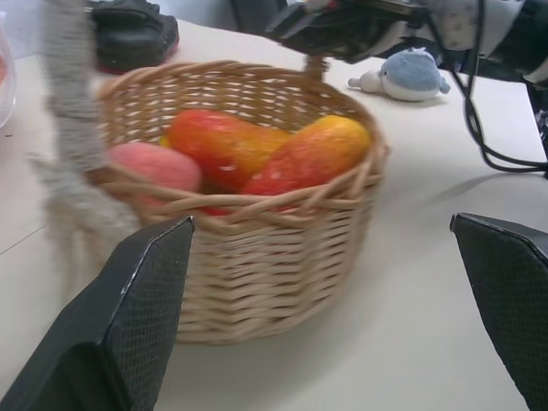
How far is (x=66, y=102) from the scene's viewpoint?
139 millimetres

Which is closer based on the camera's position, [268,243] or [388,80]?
[268,243]

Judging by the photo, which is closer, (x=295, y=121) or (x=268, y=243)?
(x=268, y=243)

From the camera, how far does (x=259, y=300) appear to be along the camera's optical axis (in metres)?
0.195

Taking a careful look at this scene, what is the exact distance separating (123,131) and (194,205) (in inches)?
6.92

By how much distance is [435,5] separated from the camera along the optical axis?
0.286 meters

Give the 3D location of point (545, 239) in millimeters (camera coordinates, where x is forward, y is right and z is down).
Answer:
(72, 53, 7)

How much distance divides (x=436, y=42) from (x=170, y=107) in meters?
0.226

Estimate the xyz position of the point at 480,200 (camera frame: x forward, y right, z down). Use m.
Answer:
(0.351, 0.195, -0.005)

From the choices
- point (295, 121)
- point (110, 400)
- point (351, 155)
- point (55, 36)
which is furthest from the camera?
point (295, 121)

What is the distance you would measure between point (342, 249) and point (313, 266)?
0.78 inches

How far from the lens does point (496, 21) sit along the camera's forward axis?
11.27 inches

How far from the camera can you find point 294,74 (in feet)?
0.957

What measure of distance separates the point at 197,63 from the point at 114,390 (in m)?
0.281

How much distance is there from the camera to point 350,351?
0.216 meters

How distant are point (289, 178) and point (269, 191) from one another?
0.013 metres

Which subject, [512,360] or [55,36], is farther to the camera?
[55,36]

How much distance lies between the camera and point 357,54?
287mm

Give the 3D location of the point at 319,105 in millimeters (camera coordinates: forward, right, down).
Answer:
(287, 35, -76)

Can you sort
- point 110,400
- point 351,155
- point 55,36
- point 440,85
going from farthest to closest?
1. point 440,85
2. point 351,155
3. point 55,36
4. point 110,400

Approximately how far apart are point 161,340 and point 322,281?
0.483 ft

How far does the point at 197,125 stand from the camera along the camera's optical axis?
0.812ft

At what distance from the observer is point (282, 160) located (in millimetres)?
221
